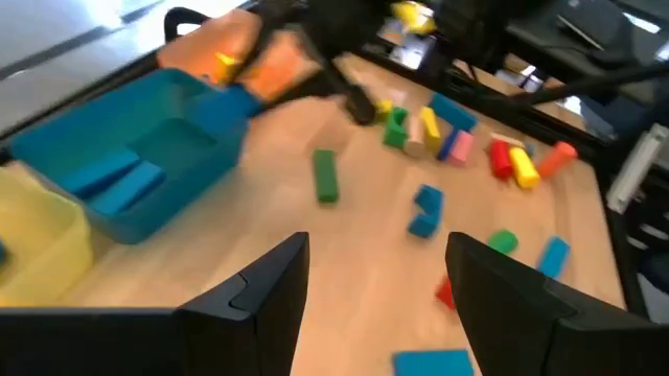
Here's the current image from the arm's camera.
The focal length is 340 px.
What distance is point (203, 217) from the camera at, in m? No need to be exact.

About 0.36 m from the camera.

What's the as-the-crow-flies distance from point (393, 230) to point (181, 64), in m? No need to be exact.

Around 0.35 m, point to point.

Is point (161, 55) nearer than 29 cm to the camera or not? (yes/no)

no

